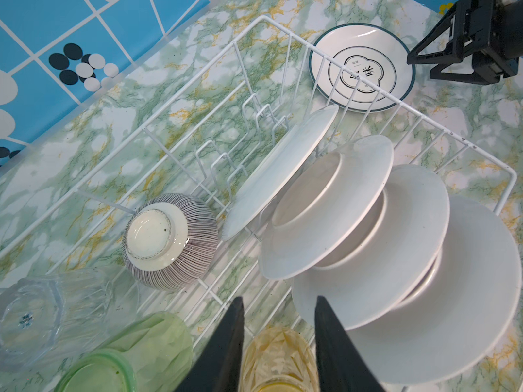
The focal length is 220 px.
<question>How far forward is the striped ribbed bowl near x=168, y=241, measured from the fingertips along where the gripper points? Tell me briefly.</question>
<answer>Close to 0.118m.</answer>
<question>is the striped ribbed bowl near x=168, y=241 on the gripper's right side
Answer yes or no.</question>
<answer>No</answer>
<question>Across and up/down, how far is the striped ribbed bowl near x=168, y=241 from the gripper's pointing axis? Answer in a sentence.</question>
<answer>Go 0.112m left and 0.067m down.</answer>
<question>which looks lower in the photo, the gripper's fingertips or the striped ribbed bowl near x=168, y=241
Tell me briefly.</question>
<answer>In the photo, the gripper's fingertips appear lower than the striped ribbed bowl near x=168, y=241.</answer>
